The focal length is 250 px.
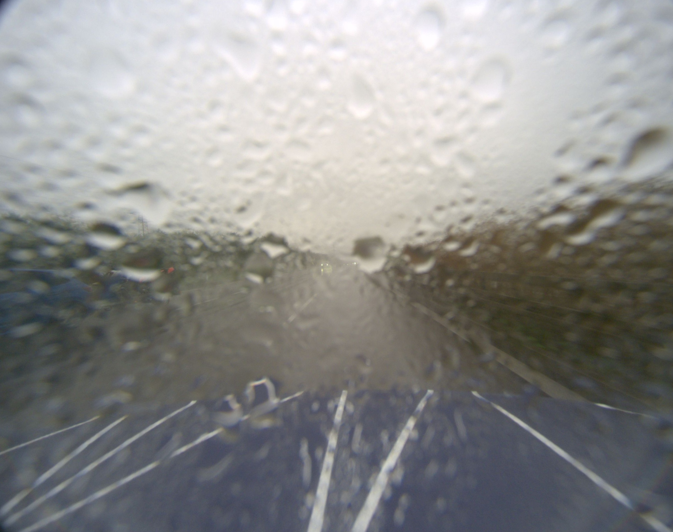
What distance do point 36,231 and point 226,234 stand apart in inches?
1124

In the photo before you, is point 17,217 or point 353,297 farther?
point 17,217

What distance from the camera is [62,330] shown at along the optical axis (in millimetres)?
6159

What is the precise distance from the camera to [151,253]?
25846 mm

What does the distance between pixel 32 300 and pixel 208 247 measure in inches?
1312

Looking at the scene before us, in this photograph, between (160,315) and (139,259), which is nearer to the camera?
(160,315)

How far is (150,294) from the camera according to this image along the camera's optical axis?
30.5ft

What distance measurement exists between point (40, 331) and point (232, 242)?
3739 cm

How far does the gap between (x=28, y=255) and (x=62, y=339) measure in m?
14.9

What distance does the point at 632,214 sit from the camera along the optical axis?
11.2 ft

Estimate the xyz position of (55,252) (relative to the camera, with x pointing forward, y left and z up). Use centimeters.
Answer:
(1648, 1759, 86)

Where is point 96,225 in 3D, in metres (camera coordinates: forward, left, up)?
(22.85, 20.91, 3.53)

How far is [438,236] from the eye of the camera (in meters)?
10.7

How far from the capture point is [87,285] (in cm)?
712

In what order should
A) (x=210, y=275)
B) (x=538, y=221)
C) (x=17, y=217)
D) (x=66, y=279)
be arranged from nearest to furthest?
(x=538, y=221), (x=66, y=279), (x=17, y=217), (x=210, y=275)

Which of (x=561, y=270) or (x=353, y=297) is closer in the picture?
(x=561, y=270)

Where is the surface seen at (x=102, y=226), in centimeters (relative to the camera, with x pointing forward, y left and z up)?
(2318, 2073, 348)

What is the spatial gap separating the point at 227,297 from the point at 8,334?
747 cm

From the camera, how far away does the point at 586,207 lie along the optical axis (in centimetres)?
393

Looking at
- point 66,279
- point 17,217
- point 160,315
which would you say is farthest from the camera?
point 17,217

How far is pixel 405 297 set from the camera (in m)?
10.3

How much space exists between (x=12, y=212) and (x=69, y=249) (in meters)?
3.75

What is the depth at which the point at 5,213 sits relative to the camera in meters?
17.1
